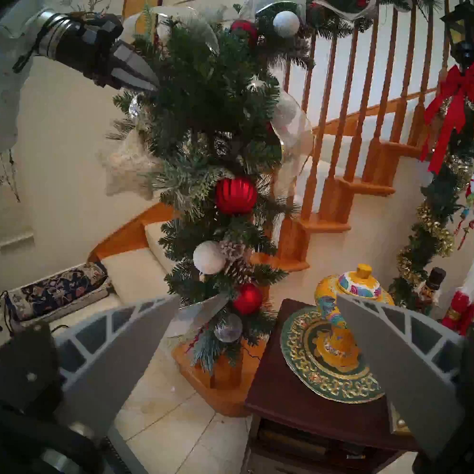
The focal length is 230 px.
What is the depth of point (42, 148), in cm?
111.7
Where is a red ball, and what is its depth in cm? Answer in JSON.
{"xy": [235, 195], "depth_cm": 39.4}
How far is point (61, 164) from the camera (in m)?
1.238
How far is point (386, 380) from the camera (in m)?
0.069
